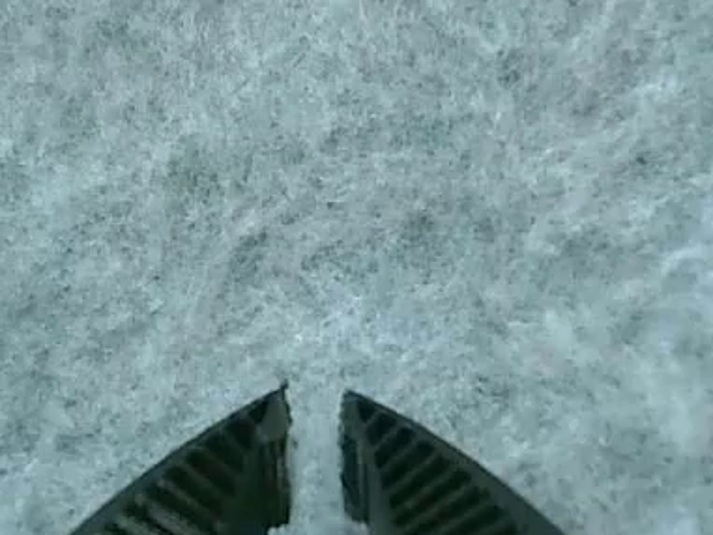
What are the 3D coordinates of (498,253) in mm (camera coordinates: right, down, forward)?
(22, -2, 131)

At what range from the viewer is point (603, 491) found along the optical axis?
125 mm

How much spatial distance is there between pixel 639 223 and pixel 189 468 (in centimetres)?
7.3

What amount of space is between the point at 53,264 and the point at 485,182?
0.078 meters

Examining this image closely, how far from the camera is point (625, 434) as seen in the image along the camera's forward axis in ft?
0.411

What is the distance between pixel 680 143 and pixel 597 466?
0.049m

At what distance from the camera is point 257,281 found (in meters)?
0.140

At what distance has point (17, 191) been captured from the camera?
0.501ft

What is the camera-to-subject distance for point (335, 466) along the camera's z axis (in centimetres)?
13.5

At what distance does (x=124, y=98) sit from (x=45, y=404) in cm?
5.6

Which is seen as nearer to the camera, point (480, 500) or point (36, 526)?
point (480, 500)

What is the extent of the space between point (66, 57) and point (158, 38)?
0.72 inches

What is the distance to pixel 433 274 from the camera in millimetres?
133

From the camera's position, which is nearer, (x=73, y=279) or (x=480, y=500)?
(x=480, y=500)

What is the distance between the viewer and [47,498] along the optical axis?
5.80 inches

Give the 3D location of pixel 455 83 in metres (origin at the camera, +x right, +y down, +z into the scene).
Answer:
(0.016, -0.029, 0.134)

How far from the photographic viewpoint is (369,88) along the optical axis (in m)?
0.138

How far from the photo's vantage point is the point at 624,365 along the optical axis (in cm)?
12.6

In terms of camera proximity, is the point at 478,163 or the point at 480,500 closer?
the point at 480,500

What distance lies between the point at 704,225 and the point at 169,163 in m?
0.086

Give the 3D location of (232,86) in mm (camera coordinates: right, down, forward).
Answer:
(-21, -31, 144)
